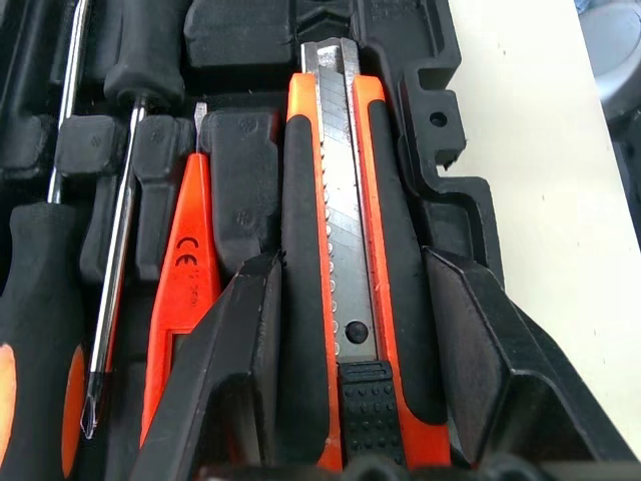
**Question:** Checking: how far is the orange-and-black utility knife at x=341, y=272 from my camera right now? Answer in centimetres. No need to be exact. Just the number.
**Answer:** 9

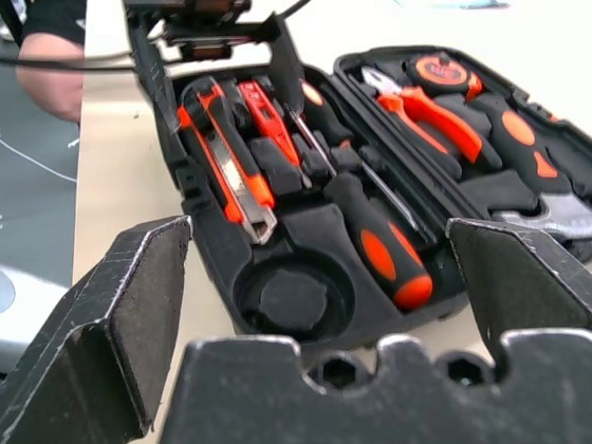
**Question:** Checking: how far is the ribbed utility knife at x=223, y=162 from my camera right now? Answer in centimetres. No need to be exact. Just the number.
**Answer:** 26

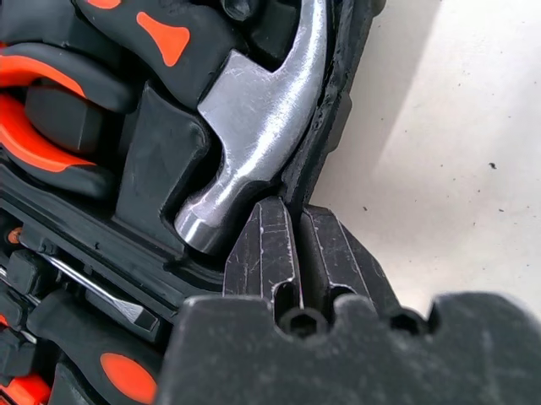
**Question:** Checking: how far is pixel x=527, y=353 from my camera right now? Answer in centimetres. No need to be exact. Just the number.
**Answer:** 4

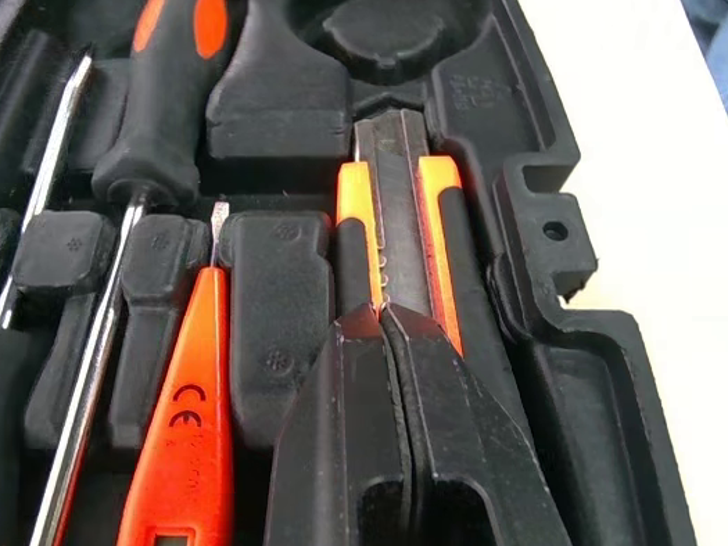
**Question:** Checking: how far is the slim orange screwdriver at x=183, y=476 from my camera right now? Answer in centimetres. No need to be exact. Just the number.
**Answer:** 9

